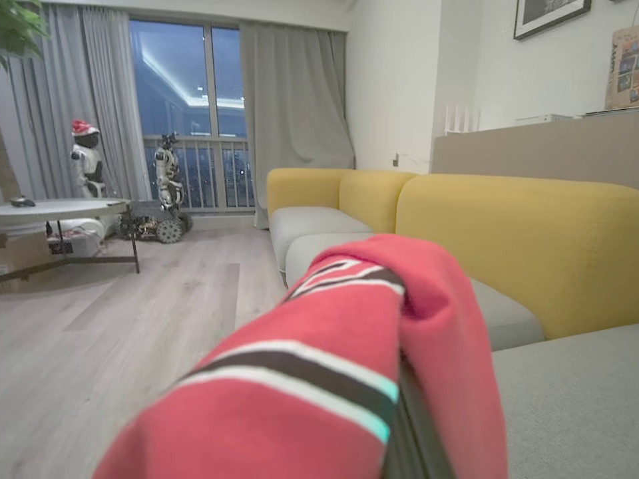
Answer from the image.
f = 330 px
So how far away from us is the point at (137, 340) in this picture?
About 143.4 cm.
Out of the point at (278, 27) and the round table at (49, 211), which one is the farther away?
The point at (278, 27).
